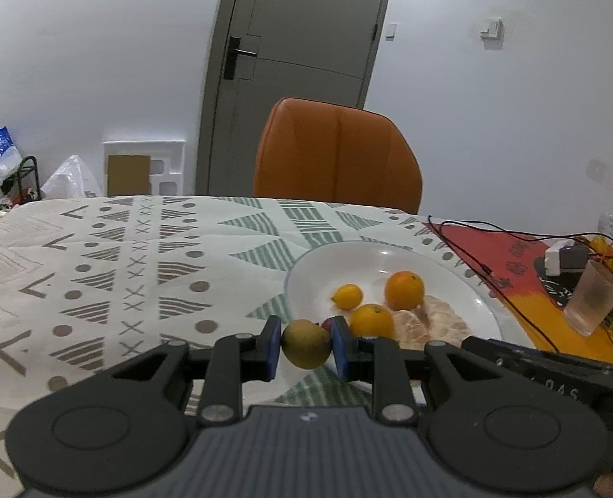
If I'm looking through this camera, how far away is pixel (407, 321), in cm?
25.9 cm.
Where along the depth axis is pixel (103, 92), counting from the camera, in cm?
117.1 cm.
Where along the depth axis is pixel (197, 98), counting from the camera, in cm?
137.2 cm.
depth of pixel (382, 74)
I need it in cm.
144.6 cm.
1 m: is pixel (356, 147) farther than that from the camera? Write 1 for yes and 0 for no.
0
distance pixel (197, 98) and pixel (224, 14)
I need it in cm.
47.8 cm.
